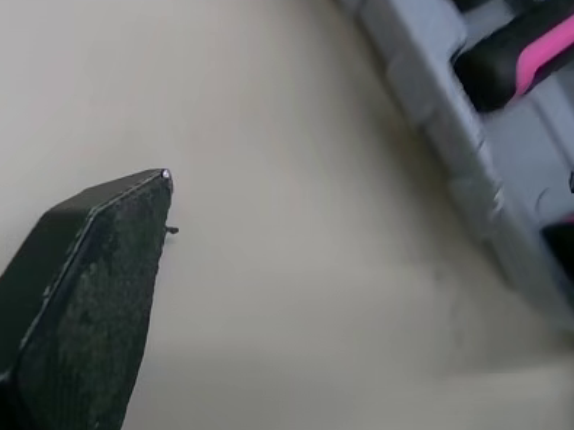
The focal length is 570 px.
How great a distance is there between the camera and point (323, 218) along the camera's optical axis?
11.2 cm

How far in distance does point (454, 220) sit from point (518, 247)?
0.057ft

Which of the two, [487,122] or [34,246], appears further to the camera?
[487,122]

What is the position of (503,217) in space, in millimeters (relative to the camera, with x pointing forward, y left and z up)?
(100, -39, 0)

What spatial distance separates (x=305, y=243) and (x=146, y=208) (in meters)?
0.03

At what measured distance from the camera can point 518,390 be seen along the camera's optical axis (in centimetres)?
11.2

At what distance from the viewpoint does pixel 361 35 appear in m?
0.12

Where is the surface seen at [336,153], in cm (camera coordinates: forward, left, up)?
(11.4, -1.0, 1.3)

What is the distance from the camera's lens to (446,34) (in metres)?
0.10

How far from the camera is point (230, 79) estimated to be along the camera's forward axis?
113 mm

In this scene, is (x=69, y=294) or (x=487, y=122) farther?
(x=487, y=122)

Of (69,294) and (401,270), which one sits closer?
(69,294)

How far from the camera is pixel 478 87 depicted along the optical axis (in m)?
0.10

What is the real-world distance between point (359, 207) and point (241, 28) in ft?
0.14

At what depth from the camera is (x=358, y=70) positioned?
116 mm

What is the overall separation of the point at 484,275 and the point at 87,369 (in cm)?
7.7

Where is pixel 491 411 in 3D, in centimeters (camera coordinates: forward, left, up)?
(11.1, -4.0, -3.8)

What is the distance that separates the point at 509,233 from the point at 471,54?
3.4 cm

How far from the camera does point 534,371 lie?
0.11m

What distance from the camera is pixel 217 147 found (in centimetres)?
11.2
